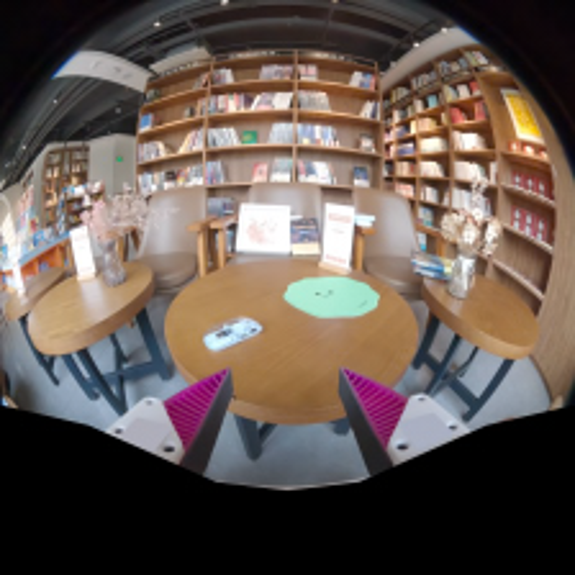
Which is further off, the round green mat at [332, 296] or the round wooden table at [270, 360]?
round green mat

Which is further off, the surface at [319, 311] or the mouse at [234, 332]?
surface at [319, 311]

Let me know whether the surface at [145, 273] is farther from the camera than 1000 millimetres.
no

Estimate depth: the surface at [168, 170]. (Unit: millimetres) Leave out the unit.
2047

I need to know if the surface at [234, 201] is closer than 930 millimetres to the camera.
no

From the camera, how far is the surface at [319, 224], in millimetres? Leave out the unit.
1264

